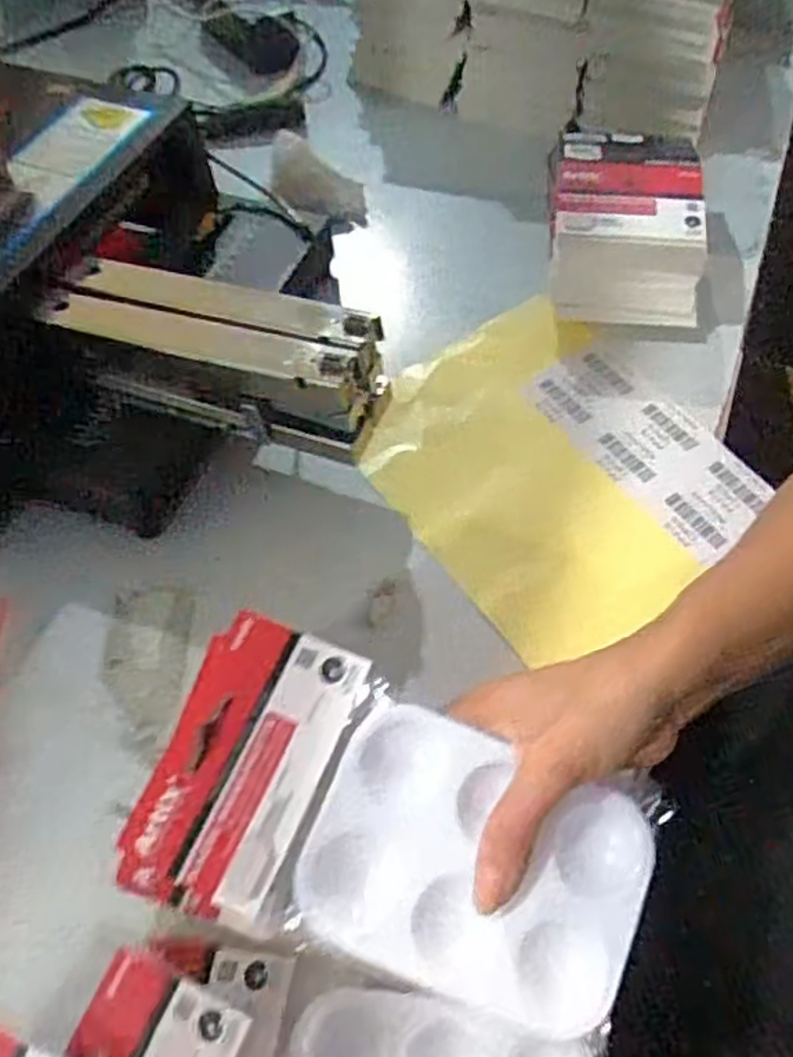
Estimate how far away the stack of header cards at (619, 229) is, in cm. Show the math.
Endpoints: (625, 133), (625, 326)
Physical size ≈ 14.1 cm
Size in pixels = 326 - 133 = 193 px
Focal length ≈ 800 px
Depth = focal length * physical size / size in pixels = 800 * 14.1 / 193 = 58.4 cm
